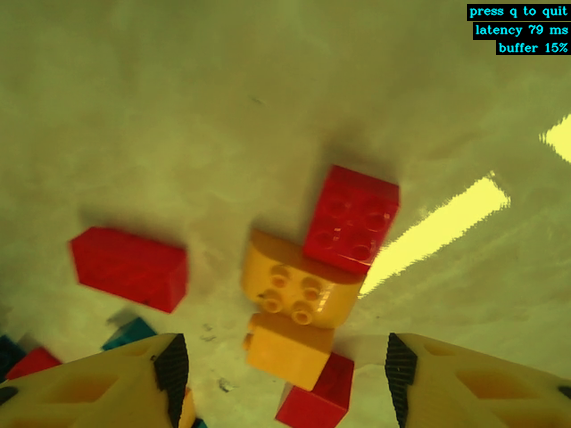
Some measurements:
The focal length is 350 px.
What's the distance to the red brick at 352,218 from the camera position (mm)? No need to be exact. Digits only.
144
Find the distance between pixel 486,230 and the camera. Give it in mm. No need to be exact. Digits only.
151
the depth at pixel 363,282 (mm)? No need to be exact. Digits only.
169
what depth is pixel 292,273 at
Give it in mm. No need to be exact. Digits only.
166
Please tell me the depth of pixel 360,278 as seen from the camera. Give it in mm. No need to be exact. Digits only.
167
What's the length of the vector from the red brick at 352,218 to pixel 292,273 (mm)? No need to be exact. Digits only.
42
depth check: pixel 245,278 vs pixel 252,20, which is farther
pixel 245,278
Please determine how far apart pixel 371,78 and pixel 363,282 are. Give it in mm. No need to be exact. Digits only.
91
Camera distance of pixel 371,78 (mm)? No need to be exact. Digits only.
136
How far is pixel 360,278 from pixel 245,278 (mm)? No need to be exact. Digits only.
59
